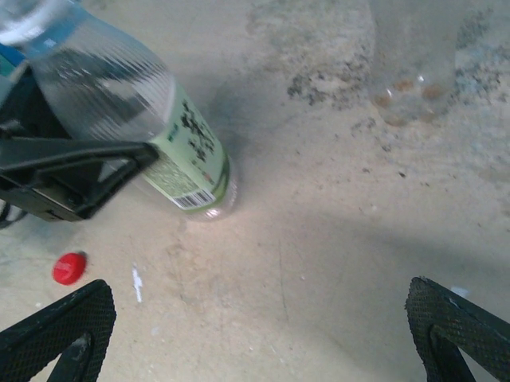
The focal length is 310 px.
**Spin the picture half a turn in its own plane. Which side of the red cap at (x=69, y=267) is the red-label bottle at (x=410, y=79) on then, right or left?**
Left.

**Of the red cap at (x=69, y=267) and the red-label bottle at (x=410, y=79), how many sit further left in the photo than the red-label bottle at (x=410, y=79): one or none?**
One.

